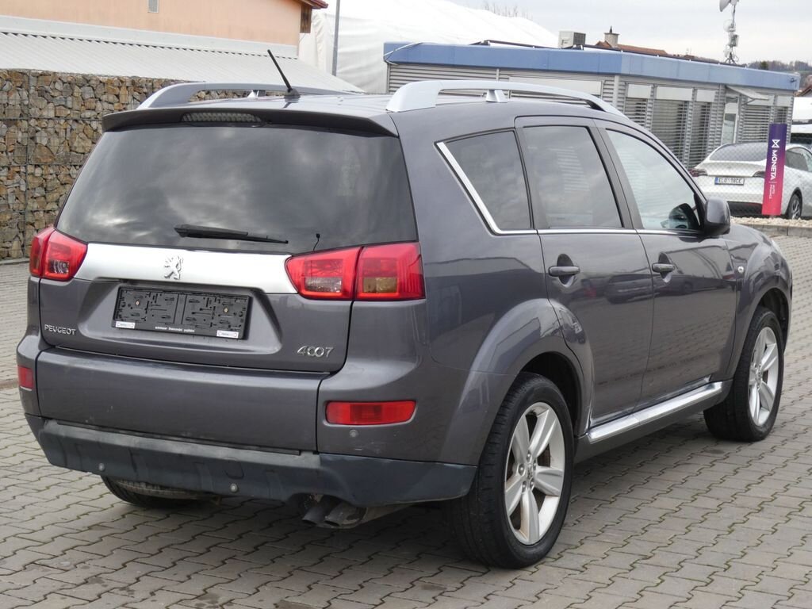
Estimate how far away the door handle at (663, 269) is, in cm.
599.5
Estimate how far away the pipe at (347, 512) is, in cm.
467.0
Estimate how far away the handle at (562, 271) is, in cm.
522.3
